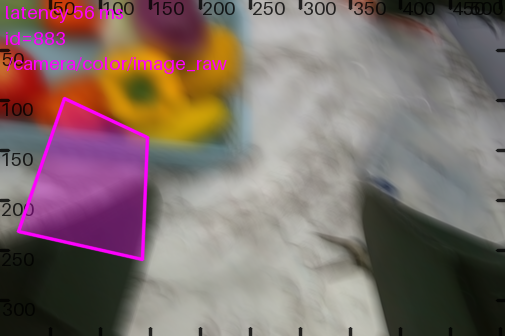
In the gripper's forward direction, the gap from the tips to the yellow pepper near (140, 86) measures 17 cm.
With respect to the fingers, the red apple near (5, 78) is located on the left.
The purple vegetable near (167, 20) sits 22 cm from the gripper's fingertips.
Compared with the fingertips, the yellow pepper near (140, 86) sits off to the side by 11 cm left.
